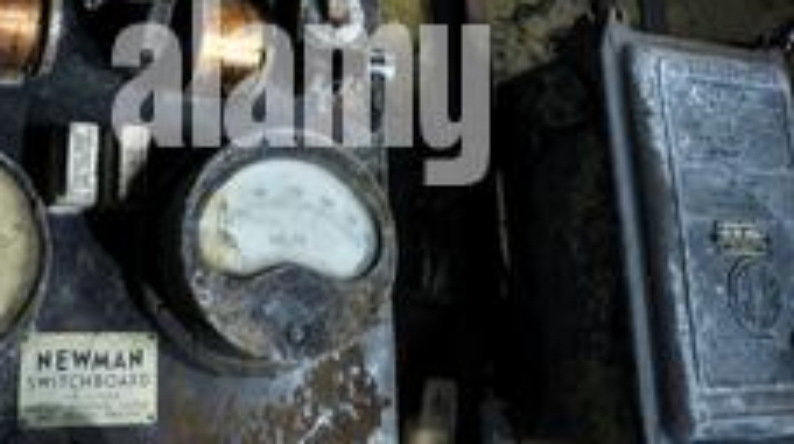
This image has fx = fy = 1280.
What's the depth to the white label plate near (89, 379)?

33.8in.

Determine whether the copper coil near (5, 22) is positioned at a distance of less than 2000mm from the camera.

Yes.

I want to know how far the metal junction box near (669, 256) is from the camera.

38.0in.

